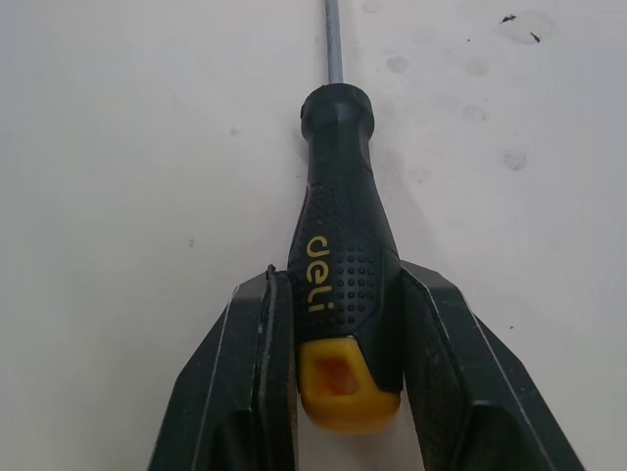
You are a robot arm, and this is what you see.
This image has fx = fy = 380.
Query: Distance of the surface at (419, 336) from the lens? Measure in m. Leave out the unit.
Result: 0.072
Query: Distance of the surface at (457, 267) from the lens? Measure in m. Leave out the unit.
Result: 0.093
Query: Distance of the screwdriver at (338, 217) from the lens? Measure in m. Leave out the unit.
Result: 0.085
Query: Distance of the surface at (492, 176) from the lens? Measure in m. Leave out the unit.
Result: 0.103
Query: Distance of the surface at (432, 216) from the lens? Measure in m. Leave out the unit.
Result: 0.100
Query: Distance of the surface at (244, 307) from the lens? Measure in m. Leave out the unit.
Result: 0.072
